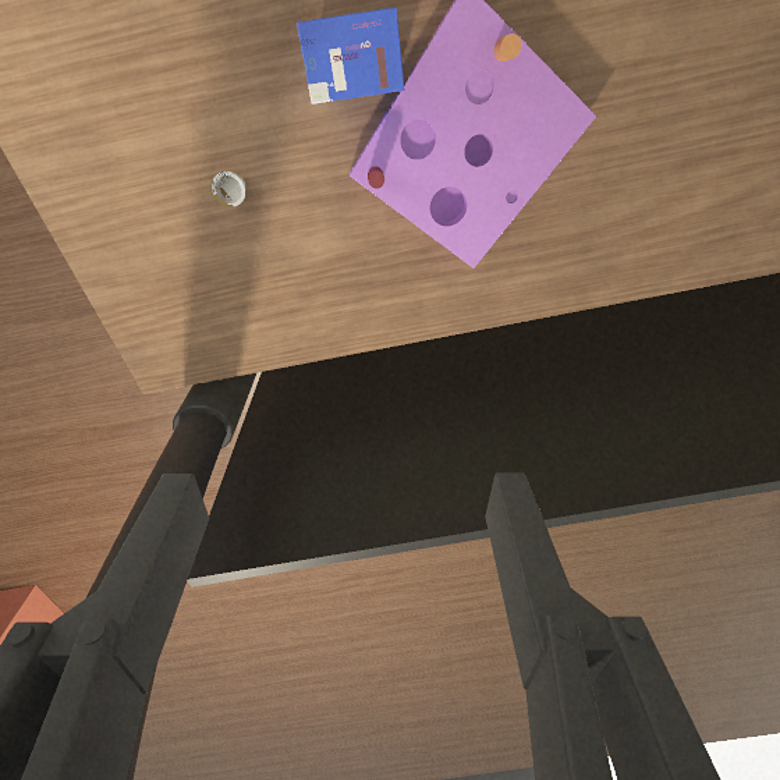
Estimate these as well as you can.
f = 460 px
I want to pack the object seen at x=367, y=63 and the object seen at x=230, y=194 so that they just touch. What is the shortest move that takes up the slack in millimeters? Approx. 126 millimetres.
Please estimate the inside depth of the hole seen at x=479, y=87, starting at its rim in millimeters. Approx. 4 millimetres.
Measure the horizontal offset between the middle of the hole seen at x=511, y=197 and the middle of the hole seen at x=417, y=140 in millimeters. Approx. 127 millimetres.
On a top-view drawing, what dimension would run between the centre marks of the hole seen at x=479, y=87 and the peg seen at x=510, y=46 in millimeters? Approx. 39 millimetres.
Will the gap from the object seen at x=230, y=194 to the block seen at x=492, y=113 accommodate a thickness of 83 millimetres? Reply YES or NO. YES.
